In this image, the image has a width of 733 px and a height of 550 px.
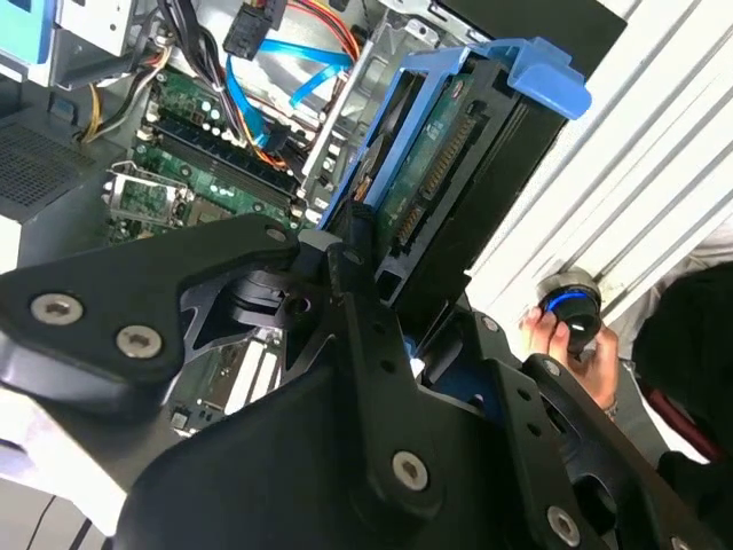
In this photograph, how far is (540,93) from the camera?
4.01 inches

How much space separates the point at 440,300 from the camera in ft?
0.42

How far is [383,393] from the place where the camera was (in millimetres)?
75

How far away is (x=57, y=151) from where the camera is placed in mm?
381

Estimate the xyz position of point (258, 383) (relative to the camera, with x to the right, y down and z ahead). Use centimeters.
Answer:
(-11.6, 12.1, 49.9)

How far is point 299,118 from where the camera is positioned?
352 millimetres

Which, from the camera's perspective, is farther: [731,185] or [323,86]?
[731,185]

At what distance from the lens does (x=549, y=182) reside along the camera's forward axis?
435mm

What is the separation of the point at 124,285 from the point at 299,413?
36mm

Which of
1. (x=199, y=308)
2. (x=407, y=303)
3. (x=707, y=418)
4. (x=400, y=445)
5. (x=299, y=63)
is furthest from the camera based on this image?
(x=707, y=418)

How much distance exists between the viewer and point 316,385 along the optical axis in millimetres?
81

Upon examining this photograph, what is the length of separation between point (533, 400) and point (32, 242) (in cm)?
37.1

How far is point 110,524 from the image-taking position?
6.2cm

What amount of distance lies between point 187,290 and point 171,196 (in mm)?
394

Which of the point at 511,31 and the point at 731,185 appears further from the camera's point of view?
the point at 731,185

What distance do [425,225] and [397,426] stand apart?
0.208 feet

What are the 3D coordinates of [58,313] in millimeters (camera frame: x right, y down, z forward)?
(-44, 6, 65)
